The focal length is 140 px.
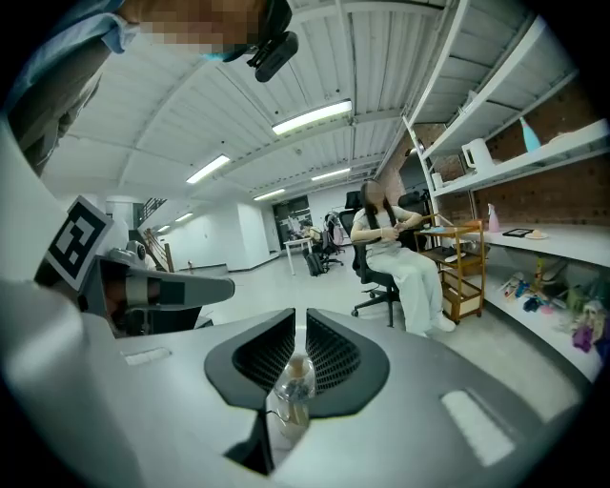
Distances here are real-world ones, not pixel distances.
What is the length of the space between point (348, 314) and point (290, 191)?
4.447m

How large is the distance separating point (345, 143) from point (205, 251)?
5.661 metres

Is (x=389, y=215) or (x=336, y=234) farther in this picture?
(x=336, y=234)

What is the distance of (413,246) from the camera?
1.329 m

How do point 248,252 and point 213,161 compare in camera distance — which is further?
point 248,252

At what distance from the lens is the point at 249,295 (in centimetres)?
225.4

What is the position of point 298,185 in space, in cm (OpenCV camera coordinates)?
(-18.0, -191.6, 480.6)

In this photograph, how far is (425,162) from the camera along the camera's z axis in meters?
1.149

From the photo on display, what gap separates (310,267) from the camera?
2.713 metres

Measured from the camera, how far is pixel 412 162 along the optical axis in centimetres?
173.1

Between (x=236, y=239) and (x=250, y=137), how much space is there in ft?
10.167

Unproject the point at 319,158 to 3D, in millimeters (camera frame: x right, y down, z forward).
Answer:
(431, -2241, 3616)

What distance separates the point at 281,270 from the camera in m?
3.741

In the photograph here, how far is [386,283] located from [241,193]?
4.905m

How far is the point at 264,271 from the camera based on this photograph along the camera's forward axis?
4038mm

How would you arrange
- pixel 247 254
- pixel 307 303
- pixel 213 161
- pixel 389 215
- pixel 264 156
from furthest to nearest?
1. pixel 247 254
2. pixel 264 156
3. pixel 213 161
4. pixel 307 303
5. pixel 389 215

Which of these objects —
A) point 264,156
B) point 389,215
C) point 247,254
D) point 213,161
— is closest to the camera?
point 389,215

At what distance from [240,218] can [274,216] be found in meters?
1.347

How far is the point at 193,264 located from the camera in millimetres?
4927

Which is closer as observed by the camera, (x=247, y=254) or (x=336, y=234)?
(x=336, y=234)

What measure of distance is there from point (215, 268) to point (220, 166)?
3.431 meters

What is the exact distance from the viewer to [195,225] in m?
4.739

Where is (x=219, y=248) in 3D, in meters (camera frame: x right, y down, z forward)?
(-2.933, 0.271, 4.591)
